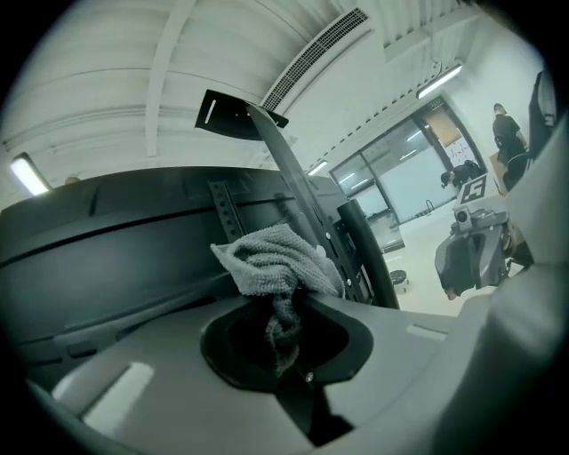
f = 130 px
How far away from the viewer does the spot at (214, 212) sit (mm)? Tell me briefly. Somewhere near 215 mm.
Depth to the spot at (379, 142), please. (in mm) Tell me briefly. 2657 mm or so.
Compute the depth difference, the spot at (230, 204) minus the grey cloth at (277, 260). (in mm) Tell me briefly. by 103 mm
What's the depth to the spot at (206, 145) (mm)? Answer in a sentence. It's 1395 mm away.
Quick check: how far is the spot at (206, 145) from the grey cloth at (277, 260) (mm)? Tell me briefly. approx 1902 mm
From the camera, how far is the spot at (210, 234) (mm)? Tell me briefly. Depth: 192 mm.
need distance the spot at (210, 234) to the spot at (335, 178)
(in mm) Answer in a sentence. That's roughly 4014 mm.
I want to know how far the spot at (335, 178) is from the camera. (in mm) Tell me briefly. Looks like 3618 mm.
